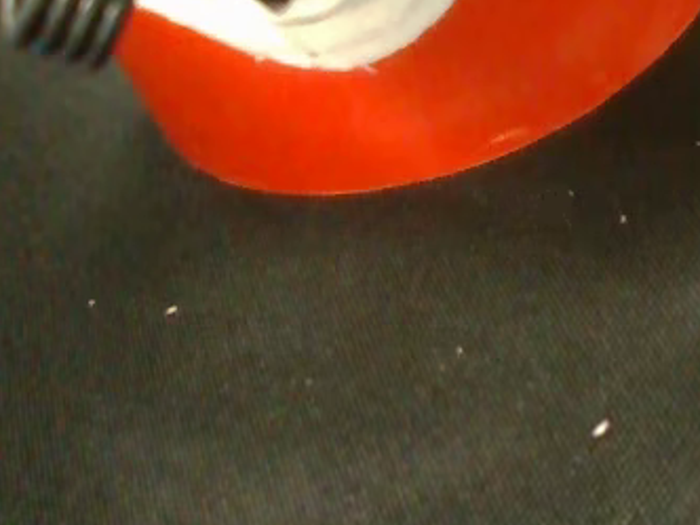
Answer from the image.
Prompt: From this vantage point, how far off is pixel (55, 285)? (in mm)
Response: around 179 mm

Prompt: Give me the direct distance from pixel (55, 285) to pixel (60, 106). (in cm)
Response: around 4.2 cm

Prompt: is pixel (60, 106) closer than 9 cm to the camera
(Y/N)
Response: N

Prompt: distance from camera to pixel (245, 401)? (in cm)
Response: around 15.0 cm

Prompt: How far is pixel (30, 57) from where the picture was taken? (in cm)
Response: around 22.5 cm

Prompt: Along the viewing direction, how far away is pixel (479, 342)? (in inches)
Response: around 5.6 in

